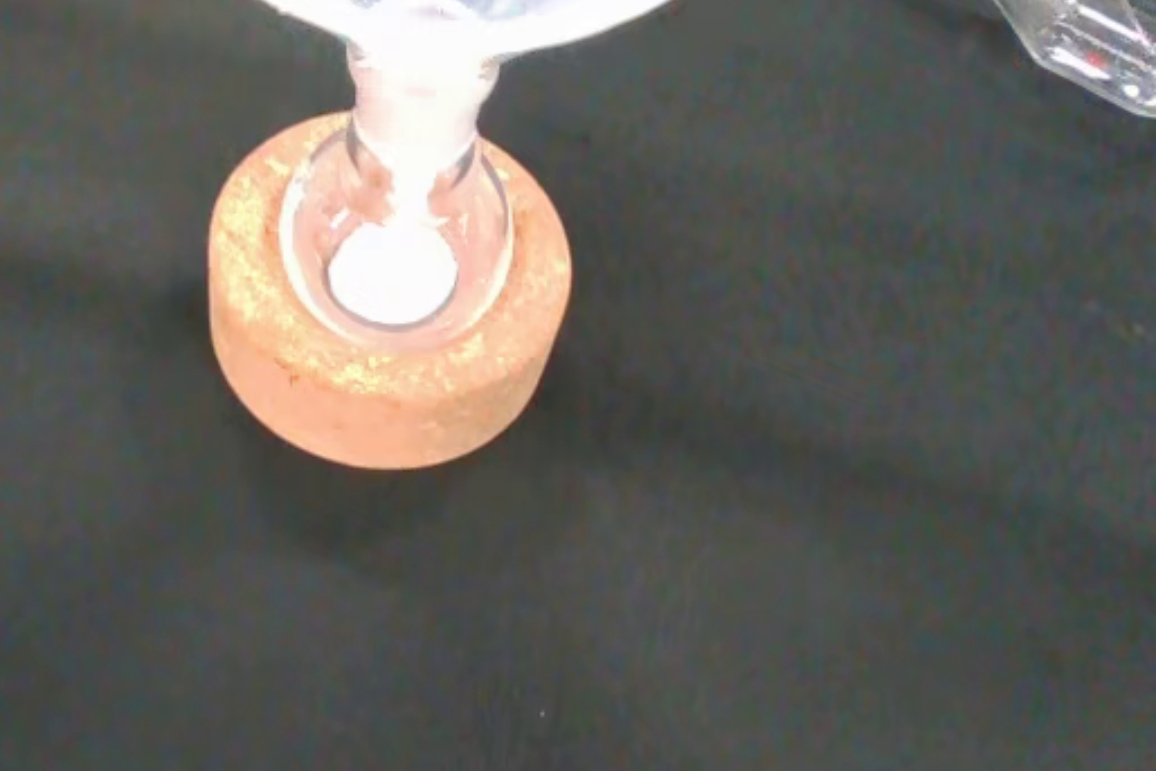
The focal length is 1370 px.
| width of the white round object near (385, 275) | 2.7 centimetres |
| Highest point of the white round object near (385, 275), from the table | 4.0 centimetres |
